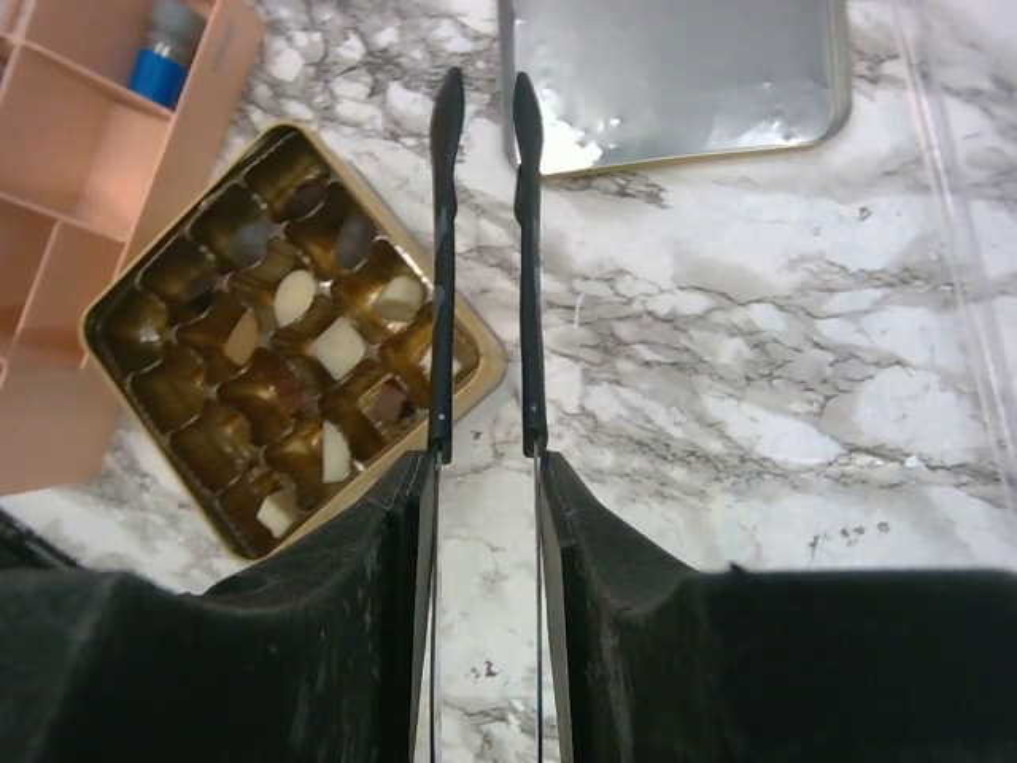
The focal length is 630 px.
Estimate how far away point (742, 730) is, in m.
0.031
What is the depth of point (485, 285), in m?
0.368
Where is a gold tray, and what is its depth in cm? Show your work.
Location: (228, 374)
Opposite edges: (156, 439), (411, 234)
Apparent size = sqrt((411 - 156)^2 + (439 - 234)^2) = 327 px
Physical size: about 18.4 cm
Depth = focal length * physical size / apparent size = 630 * 18.4 / 327 = 35.4 cm
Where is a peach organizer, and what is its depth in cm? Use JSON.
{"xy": [100, 166], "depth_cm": 39.1}
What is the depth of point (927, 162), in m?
0.324
